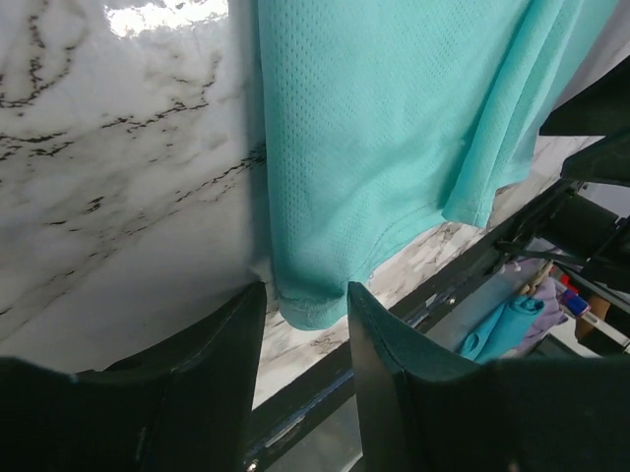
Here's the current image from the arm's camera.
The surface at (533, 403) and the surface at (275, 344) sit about 0.170m from each other.
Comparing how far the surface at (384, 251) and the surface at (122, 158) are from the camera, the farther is the surface at (384, 251).
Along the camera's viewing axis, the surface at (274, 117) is 0.096m out.
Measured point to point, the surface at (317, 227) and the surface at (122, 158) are 0.063m apart.
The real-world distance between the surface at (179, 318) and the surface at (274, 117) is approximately 0.075m.
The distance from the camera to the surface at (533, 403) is 0.031m.
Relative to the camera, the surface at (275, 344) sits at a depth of 0.192m.
